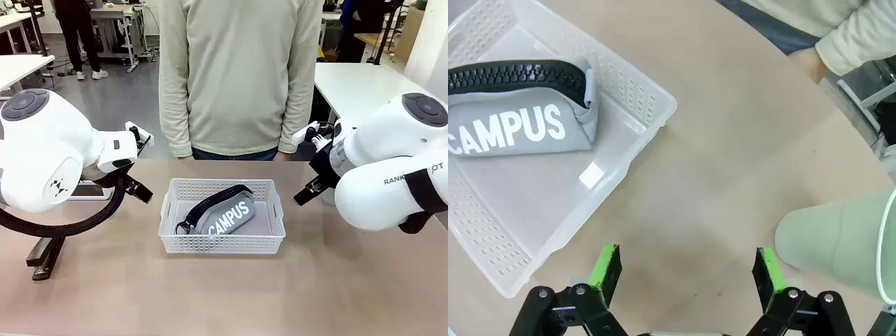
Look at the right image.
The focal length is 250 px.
- Tell me the distance from the viewpoint to pixel x=639, y=173.
- 25.8 centimetres
- Tell me the distance from the viewpoint to the pale green cup at x=839, y=244.
- 14.6 centimetres
- Tell me the distance from the viewpoint to pixel x=630, y=170.
- 25.8 centimetres
